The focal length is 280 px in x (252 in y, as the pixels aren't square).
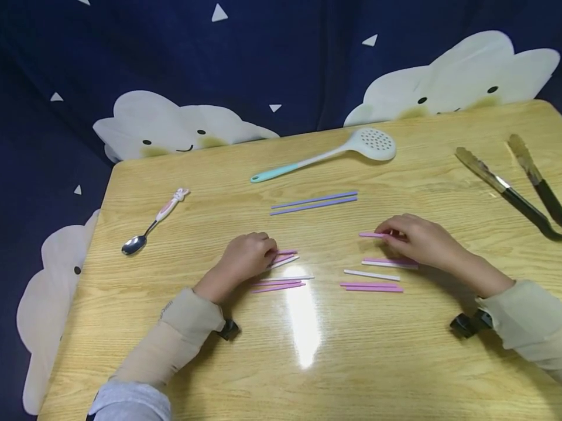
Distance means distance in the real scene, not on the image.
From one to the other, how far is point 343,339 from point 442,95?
56.1 cm

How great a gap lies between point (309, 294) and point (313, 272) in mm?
42

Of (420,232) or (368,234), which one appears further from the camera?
(368,234)

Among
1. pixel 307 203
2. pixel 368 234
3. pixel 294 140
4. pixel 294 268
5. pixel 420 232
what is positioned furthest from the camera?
pixel 294 140

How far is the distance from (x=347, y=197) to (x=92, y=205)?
540 mm

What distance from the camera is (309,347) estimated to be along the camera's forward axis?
42.5 centimetres

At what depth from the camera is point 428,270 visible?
0.457m

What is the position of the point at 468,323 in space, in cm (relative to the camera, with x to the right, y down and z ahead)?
(23.9, 16.0, 37.2)

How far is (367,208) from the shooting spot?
0.531 metres

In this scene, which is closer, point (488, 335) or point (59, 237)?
point (488, 335)

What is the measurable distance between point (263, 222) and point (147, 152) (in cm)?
36.9

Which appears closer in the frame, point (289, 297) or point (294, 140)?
point (289, 297)

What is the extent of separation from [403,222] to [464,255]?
8.3 centimetres

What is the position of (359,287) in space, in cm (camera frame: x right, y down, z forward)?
(12.6, 13.7, 45.9)

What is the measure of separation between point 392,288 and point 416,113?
427 millimetres

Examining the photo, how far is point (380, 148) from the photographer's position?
0.565 meters

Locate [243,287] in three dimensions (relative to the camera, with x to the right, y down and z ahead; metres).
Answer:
(-0.065, 0.147, 0.477)

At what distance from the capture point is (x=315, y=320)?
0.441 meters

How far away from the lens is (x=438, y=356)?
1.314 feet

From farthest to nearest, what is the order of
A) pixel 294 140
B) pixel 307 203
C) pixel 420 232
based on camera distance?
pixel 294 140, pixel 307 203, pixel 420 232

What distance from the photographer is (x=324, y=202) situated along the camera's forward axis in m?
0.548

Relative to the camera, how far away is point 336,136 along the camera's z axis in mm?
624

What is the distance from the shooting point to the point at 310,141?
628mm
